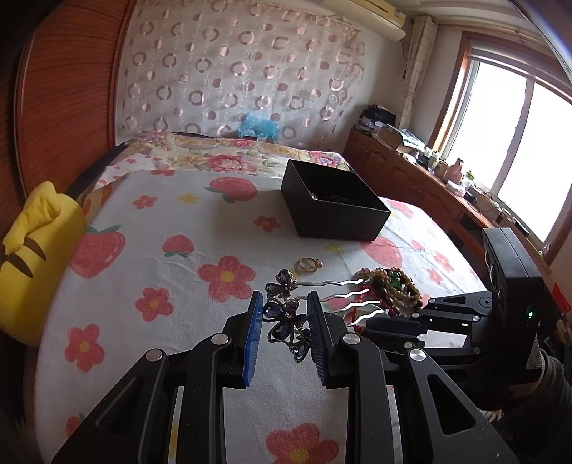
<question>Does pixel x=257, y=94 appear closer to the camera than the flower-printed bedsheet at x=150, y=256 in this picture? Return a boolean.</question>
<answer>False</answer>
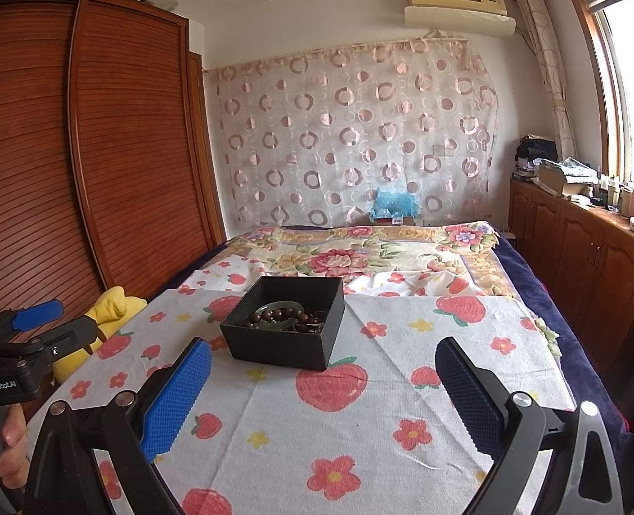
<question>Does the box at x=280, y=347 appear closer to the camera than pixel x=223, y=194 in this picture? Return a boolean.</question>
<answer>True</answer>
